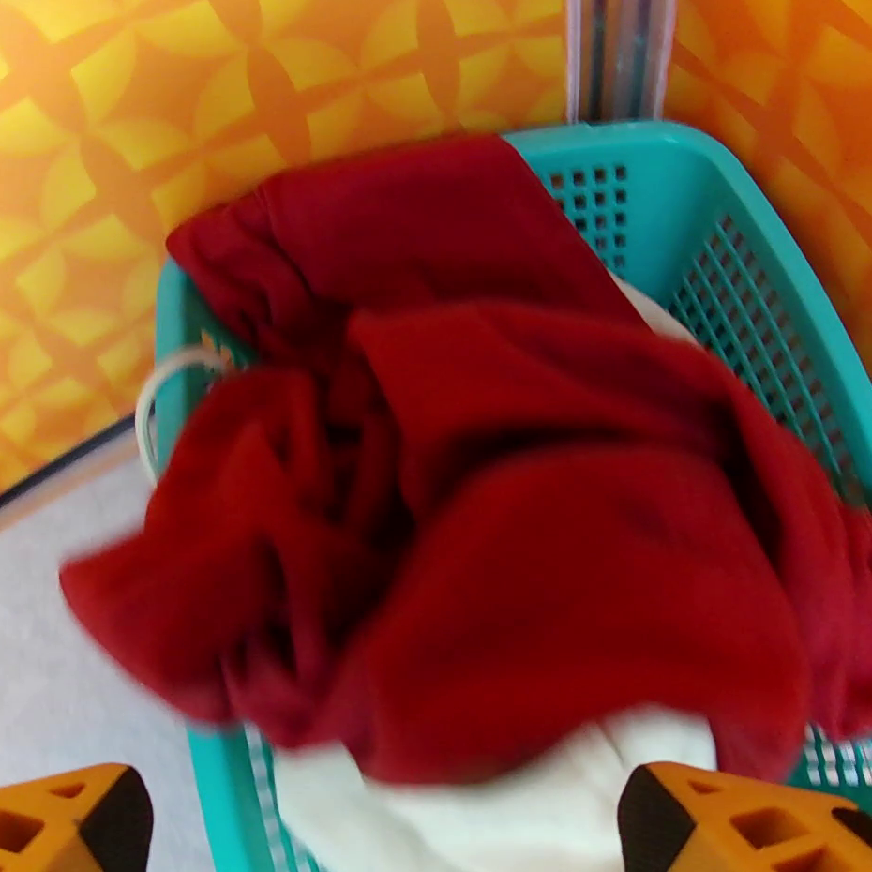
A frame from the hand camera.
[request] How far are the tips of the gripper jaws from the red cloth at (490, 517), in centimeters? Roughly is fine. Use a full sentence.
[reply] The straight-line distance between the gripper tips and the red cloth at (490, 517) is 7 centimeters.
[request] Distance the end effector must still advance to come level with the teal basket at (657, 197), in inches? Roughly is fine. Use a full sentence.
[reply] Measured along the approach axis, the fingertips are short of the teal basket at (657, 197) by 9 inches.
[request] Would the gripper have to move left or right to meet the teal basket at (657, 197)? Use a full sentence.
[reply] From the hand's current position, the teal basket at (657, 197) is to the right.
